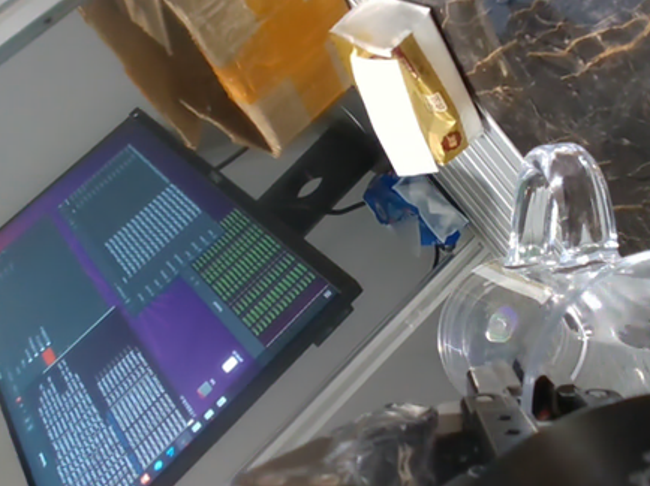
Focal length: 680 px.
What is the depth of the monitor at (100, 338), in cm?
65.3
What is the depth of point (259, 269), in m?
0.646
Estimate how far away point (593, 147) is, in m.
0.472
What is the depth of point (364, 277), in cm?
86.1
